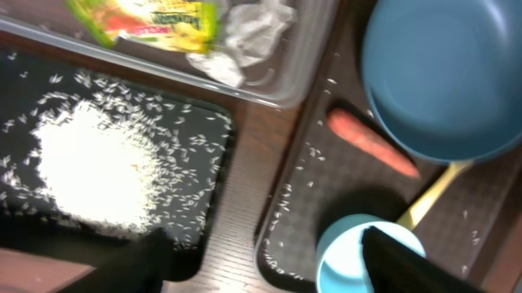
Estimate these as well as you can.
Operator: I need to line up with the carrot at (345, 124). How far sideways, in centimeters?
Robot: right by 8.5
Operator: Are my fingertips within 60 centimeters of the black tray at (38, 231)? True or false?
Robot: True.
Operator: What is the distance that the fingertips are from the yellow spoon at (410, 219), in centimeters?
Robot: 28.6
Operator: Distance the end effector must still advance to come level with the carrot at (345, 124), in centimeters?
Robot: 18.3
